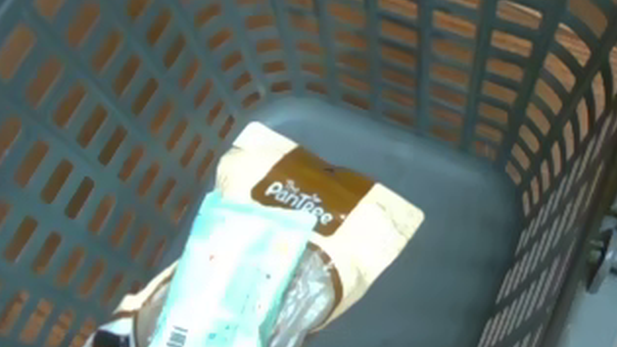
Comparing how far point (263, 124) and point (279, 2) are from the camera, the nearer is point (279, 2).
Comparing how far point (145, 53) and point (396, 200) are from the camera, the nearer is point (145, 53).
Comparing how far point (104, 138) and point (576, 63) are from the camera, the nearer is point (576, 63).
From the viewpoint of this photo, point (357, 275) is 44.0 cm away.
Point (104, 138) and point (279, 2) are 13.7 cm apart.
